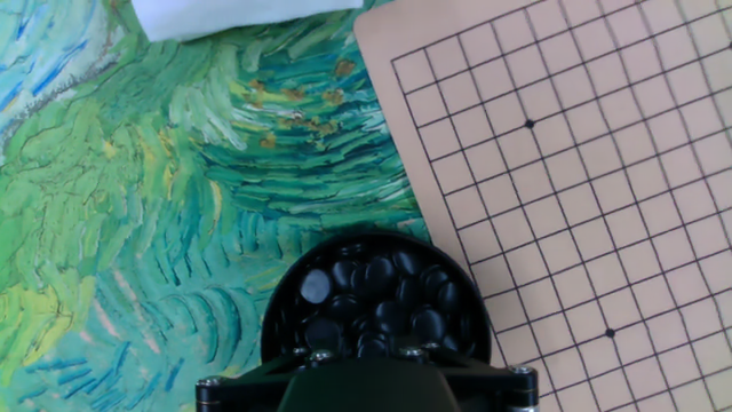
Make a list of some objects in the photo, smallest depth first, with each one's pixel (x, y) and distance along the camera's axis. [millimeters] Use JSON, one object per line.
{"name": "black bowl", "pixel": [348, 295], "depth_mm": 304}
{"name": "beige go board", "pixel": [574, 157], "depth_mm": 334}

